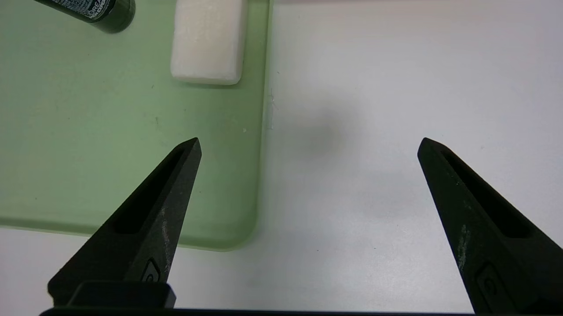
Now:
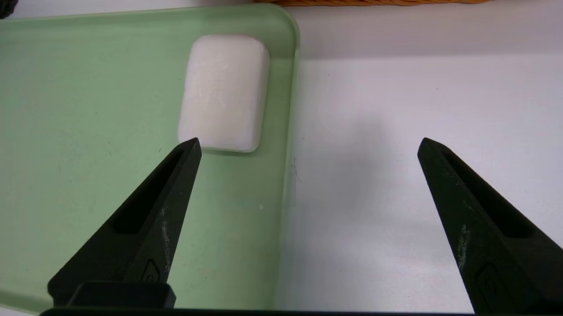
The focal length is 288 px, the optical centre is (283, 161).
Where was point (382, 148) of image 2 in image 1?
[343, 79]
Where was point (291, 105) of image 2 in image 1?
[267, 44]
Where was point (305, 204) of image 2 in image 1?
[281, 127]
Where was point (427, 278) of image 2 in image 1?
[377, 179]
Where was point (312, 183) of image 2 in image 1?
[286, 110]
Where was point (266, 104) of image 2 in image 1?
[246, 44]
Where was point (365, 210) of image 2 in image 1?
[330, 130]
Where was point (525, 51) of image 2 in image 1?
out of view
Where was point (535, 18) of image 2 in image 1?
out of view
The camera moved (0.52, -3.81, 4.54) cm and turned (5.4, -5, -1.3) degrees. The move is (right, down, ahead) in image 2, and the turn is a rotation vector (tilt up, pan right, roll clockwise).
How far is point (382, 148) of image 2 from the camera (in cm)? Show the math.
In image 1: (343, 79)
Lens distortion: small
Corrected for the turn = (343, 79) rotated by (-5.4, 5, 1.3) degrees = (370, 108)
Disparity in y = 108 - 148 = -40 px
Pixels from centre = 108 - 161 = -53 px
Depth = (focal length * move down - pixels from centre * move ahead) / disparity = (288 * (-3.81) - (-53) * 4.54) / (-40) = (-1097.28 - (-240.62)) / (-40) = -856.66 / (-40) = 21.4 cm
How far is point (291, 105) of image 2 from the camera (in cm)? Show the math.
In image 1: (267, 44)
Lens distortion: small
Corrected for the turn = (267, 44) rotated by (-5.4, 5, 1.3) degrees = (295, 75)
Disparity in y = 75 - 105 = -30 px
Pixels from centre = 75 - 161 = -86 px
Depth = (focal length * move down - pixels from centre * move ahead) / disparity = (288 * (-3.81) - (-86) * 4.54) / (-30) = (-1097.28 - (-390.44)) / (-30) = -706.84 / (-30) = 23.6 cm
